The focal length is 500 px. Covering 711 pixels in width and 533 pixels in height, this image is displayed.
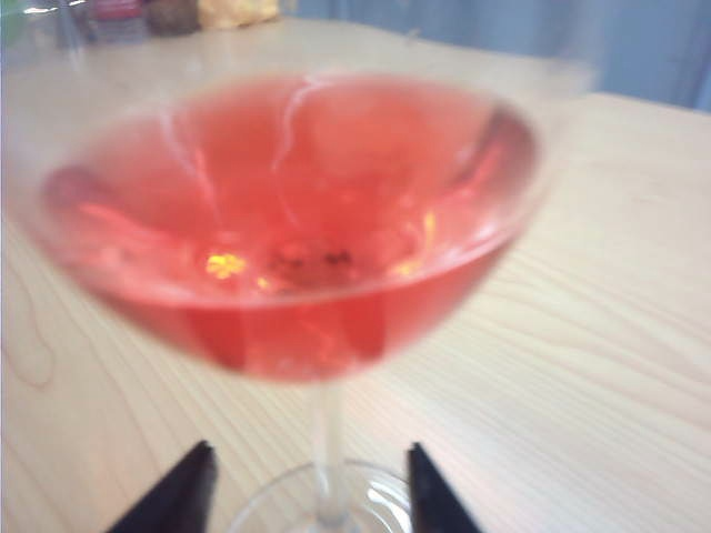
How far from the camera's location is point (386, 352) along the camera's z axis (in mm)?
228

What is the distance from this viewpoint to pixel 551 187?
0.364 metres

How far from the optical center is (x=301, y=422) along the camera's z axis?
0.647ft

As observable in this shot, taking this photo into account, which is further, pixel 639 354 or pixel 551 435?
pixel 639 354

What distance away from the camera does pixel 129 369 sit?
223 mm

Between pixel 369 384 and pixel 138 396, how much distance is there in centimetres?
9.6

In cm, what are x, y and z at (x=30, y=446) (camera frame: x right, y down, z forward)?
(-12.5, 6.9, 19.0)

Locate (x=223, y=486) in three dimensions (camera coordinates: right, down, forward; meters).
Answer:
(-0.048, 0.077, 0.175)

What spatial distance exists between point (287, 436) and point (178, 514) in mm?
111

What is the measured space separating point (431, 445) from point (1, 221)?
0.321 m

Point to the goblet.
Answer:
(301, 233)

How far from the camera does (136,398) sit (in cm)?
20.9

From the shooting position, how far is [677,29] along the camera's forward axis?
4.757 feet

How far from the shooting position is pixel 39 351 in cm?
23.4

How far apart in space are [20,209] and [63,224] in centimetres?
5.0

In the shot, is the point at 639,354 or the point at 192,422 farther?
the point at 639,354

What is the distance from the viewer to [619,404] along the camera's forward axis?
0.661 ft

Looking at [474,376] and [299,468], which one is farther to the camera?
[474,376]
